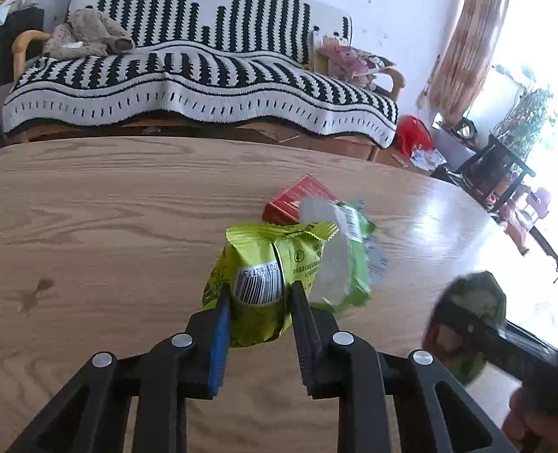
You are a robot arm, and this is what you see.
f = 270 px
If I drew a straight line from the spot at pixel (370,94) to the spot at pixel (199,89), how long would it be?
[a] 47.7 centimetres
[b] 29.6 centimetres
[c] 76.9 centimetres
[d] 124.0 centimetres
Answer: c
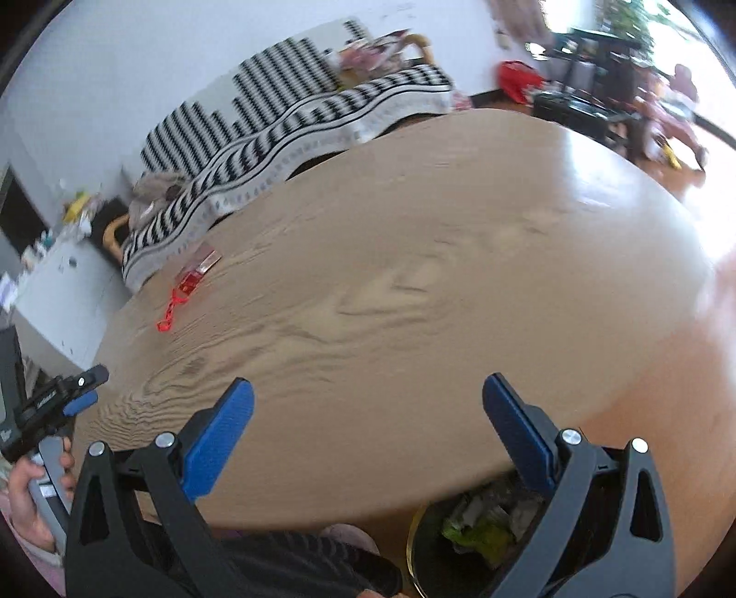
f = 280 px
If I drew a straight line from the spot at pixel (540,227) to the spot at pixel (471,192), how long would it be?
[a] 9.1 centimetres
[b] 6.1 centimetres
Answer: a
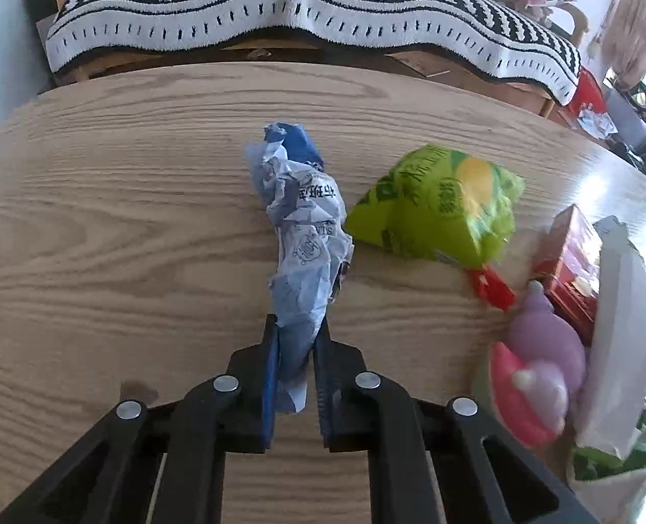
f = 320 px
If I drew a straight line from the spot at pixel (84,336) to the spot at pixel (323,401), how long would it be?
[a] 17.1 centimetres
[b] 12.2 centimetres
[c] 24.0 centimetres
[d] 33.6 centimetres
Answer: b
